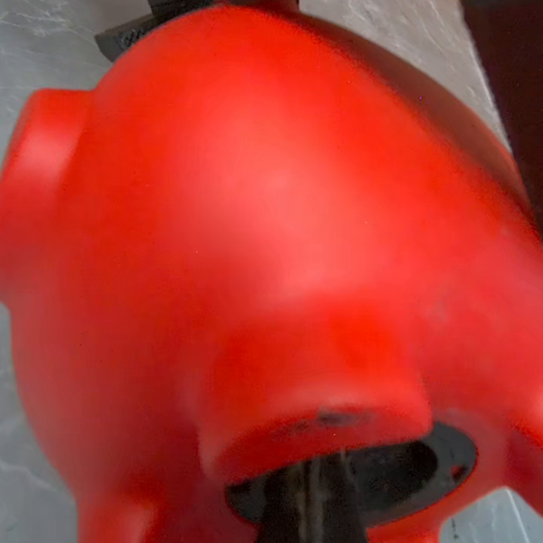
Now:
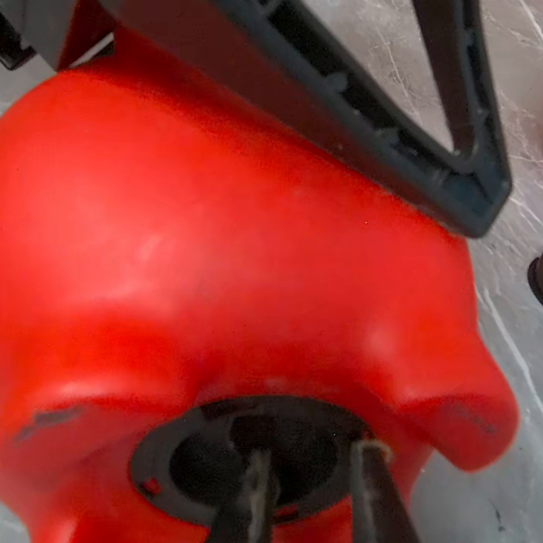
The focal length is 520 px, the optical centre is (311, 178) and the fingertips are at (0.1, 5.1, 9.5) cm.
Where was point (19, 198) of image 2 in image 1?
[248, 146]
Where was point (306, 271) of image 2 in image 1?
[512, 315]
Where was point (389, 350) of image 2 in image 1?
out of view
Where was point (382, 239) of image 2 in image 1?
out of view
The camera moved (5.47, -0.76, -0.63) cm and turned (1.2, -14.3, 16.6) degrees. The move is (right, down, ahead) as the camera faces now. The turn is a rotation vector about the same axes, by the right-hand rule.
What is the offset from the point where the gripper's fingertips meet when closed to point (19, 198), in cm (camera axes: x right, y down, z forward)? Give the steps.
Match in image 1: (248, 146)
Lens distortion: small
Corrected for the turn = (248, 146) rotated by (-1.2, 14.3, -16.6) degrees = (372, 157)
Disparity in x = 372 - 19 = 353 px
Pixels from centre = 372 - 311 = 61 px
Depth = (focal length * move right - pixels from centre * move ahead) / disparity = (520 * 5.47 - 61 * (-0.63)) / 353 = (2844.4 - (-38.43)) / 353 = 2882.83 / 353 = 8.2 cm
Right of the camera = (x - centre x) * depth / focal length = (19 - 311) * 8.2 / 520 = -4.6 cm
Down from the camera = (y - centre y) * depth / focal length = (198 - 178) * 8.2 / 520 = 0.3 cm
From the fingertips = (right, down, depth) - fingertips = (-4.6, 0.3, 8.2) - (0.1, 5.1, 9.5) = (-4.7, -4.8, -1.3) cm
Between the fingers? no
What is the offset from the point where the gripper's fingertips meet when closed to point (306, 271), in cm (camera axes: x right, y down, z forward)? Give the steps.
Match in image 1: (512, 315)
Lens distortion: small
Corrected for the turn = (512, 315) rotated by (-1.2, 14.3, -16.6) degrees = (721, 255)
Disparity in x = 721 - 306 = 415 px
Pixels from centre = 721 - 311 = 410 px
Depth = (focal length * move right - pixels from centre * move ahead) / disparity = (520 * 5.47 - 410 * (-0.63)) / 415 = (2844.4 - (-258.3)) / 415 = 3102.7 / 415 = 7.5 cm
Right of the camera = (x - centre x) * depth / focal length = (306 - 311) * 7.5 / 520 = -0.1 cm
Down from the camera = (y - centre y) * depth / focal length = (271 - 178) * 7.5 / 520 = 1.3 cm
From the fingertips = (right, down, depth) - fingertips = (-0.1, 1.3, 7.5) - (0.1, 5.1, 9.5) = (-0.2, -3.8, -2.0) cm
Between the fingers? no
